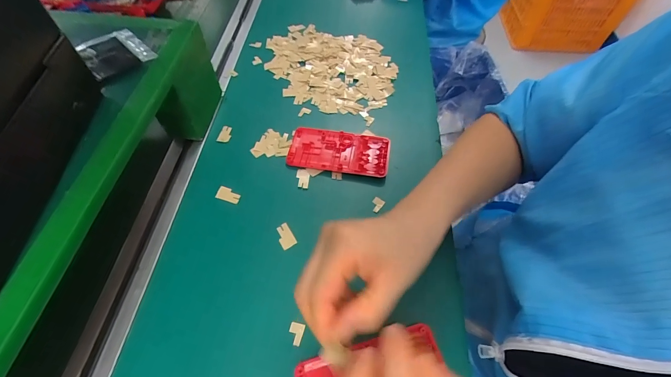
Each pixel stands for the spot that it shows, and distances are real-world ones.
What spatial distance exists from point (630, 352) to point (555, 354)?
3.5cm

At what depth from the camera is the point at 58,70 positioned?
25.1 cm

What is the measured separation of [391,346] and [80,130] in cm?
29.6

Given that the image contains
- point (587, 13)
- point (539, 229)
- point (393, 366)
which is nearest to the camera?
point (393, 366)

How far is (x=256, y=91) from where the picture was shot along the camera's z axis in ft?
1.522

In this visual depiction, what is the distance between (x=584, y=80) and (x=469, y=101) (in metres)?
0.532

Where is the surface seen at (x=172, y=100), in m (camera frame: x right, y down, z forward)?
(-0.176, -0.096, 0.348)

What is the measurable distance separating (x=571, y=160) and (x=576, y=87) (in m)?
0.069

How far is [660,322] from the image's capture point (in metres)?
0.174

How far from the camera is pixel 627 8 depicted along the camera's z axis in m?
1.372

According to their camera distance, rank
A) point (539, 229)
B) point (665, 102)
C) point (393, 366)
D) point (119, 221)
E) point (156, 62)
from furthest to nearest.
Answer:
point (119, 221) > point (156, 62) > point (539, 229) > point (665, 102) > point (393, 366)

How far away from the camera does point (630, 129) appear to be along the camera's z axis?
0.679 ft

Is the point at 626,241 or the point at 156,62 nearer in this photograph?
the point at 626,241

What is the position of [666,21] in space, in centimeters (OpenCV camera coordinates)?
(21.4, -10.8, 20.8)

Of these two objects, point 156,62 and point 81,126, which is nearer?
point 81,126

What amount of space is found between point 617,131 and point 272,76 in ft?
1.357

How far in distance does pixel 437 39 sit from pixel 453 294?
0.751 meters

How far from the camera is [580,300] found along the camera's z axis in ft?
0.684

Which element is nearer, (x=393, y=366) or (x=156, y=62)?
(x=393, y=366)

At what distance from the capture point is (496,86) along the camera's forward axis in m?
0.701

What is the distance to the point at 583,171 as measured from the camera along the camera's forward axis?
238mm

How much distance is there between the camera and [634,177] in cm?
21.4

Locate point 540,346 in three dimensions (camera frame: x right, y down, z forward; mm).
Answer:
(127, 98, 199)
